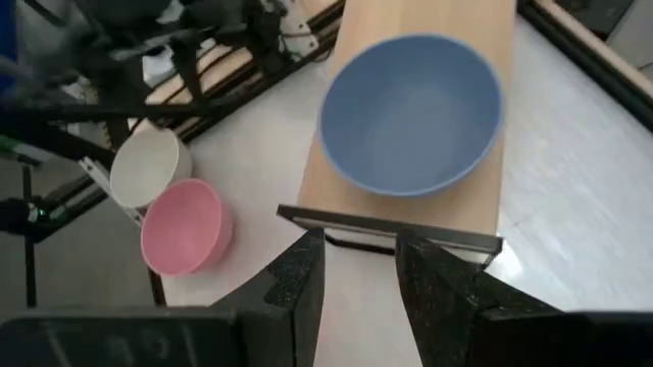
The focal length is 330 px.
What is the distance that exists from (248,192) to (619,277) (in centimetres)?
53.0

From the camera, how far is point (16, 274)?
2045mm

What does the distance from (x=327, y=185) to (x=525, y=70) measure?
363 mm

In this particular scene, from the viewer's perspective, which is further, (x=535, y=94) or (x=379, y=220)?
(x=535, y=94)

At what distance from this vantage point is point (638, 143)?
40.4 centimetres

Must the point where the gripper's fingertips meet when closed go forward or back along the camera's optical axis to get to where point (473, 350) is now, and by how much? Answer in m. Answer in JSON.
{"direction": "back", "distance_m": 0.072}

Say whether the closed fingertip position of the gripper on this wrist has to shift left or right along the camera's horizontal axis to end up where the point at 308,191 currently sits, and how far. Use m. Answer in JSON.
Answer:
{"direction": "left", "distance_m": 0.033}

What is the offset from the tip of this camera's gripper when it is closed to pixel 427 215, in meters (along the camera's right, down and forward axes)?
(0.084, 0.012, 0.206)

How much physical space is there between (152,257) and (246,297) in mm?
529

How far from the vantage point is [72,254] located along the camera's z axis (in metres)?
1.889

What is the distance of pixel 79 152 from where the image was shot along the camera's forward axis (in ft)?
1.813

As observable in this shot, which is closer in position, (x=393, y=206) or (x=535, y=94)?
(x=393, y=206)

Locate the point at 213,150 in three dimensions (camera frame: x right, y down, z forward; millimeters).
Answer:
(-230, -68, 651)

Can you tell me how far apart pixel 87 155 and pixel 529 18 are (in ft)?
2.511

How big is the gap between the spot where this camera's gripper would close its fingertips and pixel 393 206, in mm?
229

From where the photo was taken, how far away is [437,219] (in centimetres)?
31.0

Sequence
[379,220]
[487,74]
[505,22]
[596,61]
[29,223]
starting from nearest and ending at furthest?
[487,74], [379,220], [505,22], [596,61], [29,223]

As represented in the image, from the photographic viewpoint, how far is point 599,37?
0.734 metres

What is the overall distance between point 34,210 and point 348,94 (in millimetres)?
744

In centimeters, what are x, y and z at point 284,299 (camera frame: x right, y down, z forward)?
(-0.8, 2.1, 6.1)

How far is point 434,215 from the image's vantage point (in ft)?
1.026

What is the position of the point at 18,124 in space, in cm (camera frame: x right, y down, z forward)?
(-44.8, -8.6, 46.7)

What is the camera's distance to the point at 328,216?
12.62 inches

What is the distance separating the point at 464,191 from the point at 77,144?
0.604 meters

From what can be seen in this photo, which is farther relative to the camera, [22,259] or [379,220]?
[22,259]

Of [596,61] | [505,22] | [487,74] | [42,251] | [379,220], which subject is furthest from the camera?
[42,251]

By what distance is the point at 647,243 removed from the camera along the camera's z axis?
1.208 ft
